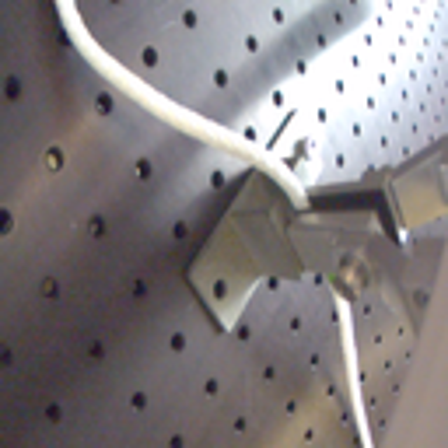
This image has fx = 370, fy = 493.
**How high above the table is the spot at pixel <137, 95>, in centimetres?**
1.8 cm

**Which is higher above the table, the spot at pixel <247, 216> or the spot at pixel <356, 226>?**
the spot at pixel <356, 226>

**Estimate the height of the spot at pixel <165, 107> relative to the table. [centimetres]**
2.2 cm

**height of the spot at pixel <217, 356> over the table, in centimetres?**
0.0 cm

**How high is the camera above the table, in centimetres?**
13.3 cm

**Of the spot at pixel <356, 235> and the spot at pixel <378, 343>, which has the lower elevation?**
the spot at pixel <378, 343>

